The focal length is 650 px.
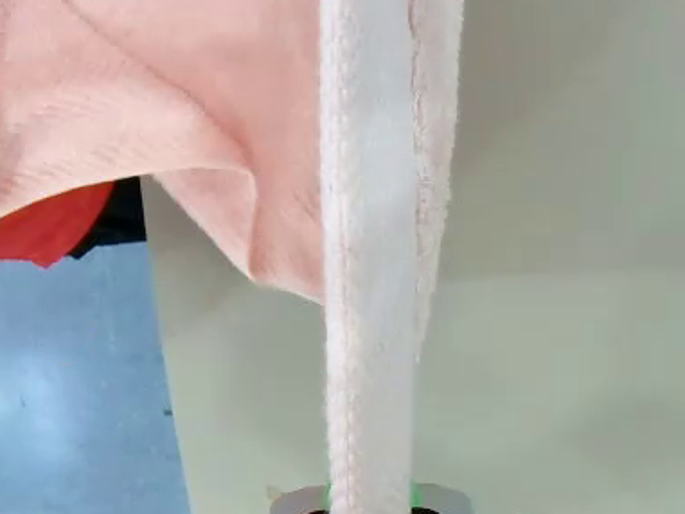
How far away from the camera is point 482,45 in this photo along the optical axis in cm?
44.8

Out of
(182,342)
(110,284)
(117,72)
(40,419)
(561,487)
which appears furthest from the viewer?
(40,419)

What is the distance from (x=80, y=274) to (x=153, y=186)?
1338 millimetres

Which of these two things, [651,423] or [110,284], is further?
[110,284]

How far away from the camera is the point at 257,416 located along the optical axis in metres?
0.573

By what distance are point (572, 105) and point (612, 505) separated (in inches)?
12.63

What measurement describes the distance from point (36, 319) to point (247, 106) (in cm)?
169.4

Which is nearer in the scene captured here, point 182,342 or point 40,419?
point 182,342

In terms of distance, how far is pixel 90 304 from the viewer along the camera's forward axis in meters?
1.772

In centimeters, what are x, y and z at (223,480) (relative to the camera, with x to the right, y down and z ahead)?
(-11.7, 21.7, 60.3)

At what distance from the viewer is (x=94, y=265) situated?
68.61 inches

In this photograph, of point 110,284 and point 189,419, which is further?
point 110,284

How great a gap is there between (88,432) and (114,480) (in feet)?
0.567

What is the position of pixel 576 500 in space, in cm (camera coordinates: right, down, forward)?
(19.1, 20.0, 48.6)

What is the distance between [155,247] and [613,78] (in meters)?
0.410

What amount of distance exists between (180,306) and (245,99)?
0.218 metres

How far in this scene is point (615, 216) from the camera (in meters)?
0.438

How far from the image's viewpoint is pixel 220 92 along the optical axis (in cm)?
44.9

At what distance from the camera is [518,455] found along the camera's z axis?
49.6 centimetres

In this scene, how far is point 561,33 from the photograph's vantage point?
42.7 cm

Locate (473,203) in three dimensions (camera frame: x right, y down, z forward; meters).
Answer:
(0.096, -0.039, 0.473)

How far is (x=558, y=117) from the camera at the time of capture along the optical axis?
0.440m

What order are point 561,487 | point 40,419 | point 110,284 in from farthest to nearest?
point 40,419
point 110,284
point 561,487
